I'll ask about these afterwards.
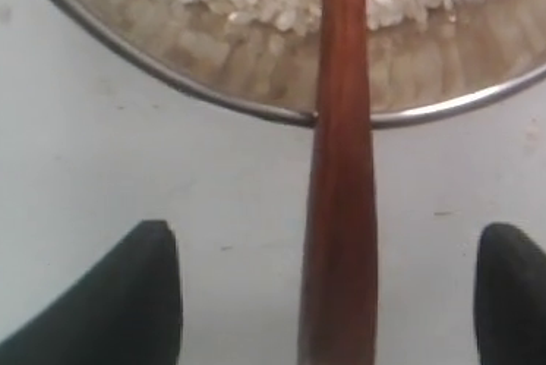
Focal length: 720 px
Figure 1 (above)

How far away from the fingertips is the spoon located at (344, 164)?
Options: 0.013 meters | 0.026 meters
0.026 meters

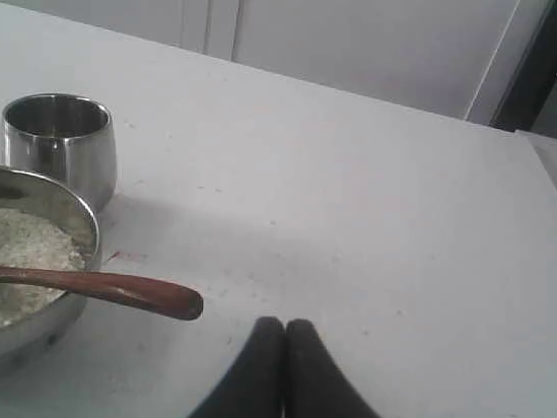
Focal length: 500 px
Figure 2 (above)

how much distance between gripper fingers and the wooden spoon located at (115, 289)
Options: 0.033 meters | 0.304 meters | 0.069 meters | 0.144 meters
0.144 meters

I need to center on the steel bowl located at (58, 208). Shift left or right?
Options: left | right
left

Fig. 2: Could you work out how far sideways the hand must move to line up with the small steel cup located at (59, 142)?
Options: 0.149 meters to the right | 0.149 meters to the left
0.149 meters to the left

